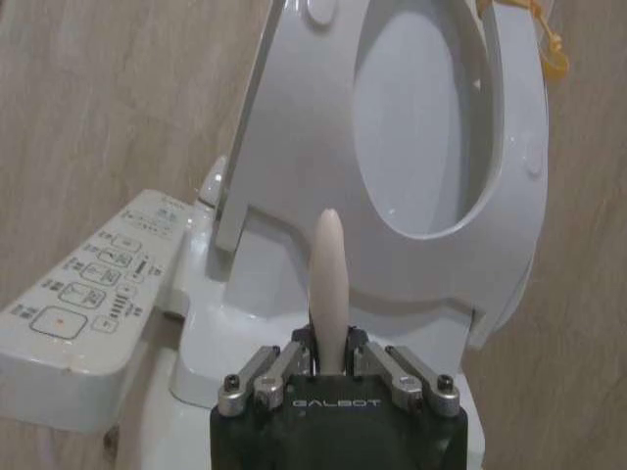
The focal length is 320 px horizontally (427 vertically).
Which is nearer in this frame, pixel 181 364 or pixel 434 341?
pixel 181 364

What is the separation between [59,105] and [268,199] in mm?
468

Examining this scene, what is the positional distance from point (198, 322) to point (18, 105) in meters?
0.486

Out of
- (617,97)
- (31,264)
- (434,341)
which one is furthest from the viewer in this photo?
(617,97)

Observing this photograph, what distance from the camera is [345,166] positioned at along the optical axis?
0.322 metres

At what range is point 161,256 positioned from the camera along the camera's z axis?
28.5 cm

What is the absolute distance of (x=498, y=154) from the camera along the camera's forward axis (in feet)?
1.244

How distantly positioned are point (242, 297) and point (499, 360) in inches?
25.43

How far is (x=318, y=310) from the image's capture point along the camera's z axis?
17.1cm

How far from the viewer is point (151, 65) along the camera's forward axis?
57.3 cm

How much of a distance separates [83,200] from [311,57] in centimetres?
49.6

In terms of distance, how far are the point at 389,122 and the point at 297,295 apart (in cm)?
21.1

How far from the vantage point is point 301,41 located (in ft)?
0.973

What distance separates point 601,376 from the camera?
54.3cm

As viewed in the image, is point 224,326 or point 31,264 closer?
point 224,326

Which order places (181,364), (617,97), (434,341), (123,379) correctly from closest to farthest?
1. (123,379)
2. (181,364)
3. (434,341)
4. (617,97)

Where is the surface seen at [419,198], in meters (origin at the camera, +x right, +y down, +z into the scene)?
(0.144, -0.041, 0.434)

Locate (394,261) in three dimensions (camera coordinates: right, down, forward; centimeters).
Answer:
(9.1, 2.0, 36.2)

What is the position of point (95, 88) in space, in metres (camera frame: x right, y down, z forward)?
(-0.383, -0.197, 0.552)

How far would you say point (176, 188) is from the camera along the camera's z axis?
0.612 metres

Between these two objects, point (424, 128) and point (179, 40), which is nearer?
point (424, 128)

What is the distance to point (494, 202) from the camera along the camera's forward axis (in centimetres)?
36.8

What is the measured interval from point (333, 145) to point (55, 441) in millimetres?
693
